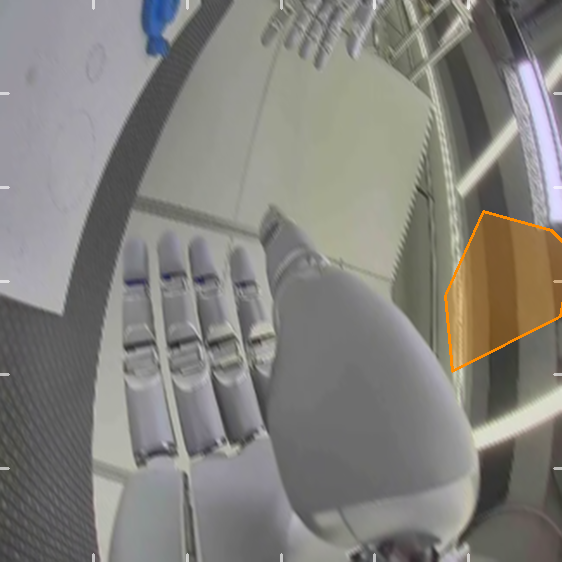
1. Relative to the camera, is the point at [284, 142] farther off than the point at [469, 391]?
nope
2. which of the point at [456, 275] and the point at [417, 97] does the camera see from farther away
the point at [456, 275]
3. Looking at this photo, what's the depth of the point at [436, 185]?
187.1 cm
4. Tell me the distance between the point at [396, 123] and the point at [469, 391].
166.7 cm
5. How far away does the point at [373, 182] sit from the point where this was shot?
102.6 cm
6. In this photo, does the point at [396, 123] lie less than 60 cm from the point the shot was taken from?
nope
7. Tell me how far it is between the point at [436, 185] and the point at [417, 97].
119.4 cm
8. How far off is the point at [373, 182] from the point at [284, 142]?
45.4 cm
